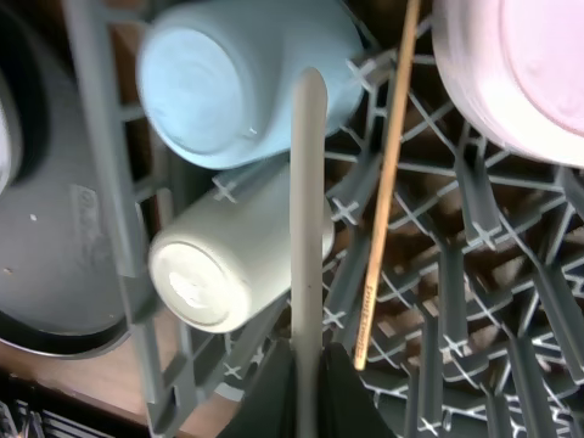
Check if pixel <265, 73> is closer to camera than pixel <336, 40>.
yes

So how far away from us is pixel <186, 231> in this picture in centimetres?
Around 17.5cm.

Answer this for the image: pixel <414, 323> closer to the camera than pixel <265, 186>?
no

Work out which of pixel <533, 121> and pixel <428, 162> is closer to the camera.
Pixel <533, 121> is the nearer one.

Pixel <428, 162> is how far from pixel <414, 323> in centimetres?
About 11.6cm, straight-line.

